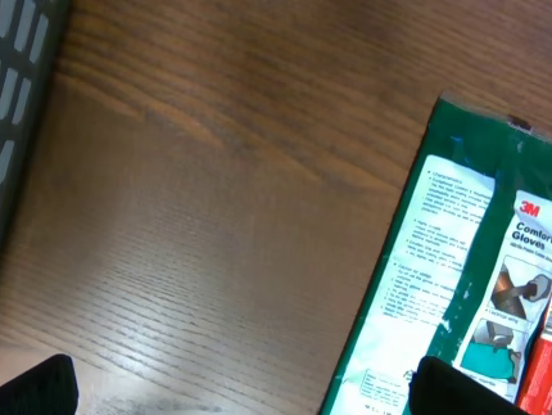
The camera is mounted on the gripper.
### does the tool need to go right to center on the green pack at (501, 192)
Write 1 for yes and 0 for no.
1

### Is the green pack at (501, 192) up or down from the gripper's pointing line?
down

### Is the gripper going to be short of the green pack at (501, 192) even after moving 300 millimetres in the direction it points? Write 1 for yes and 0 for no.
0

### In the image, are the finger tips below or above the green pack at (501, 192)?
below

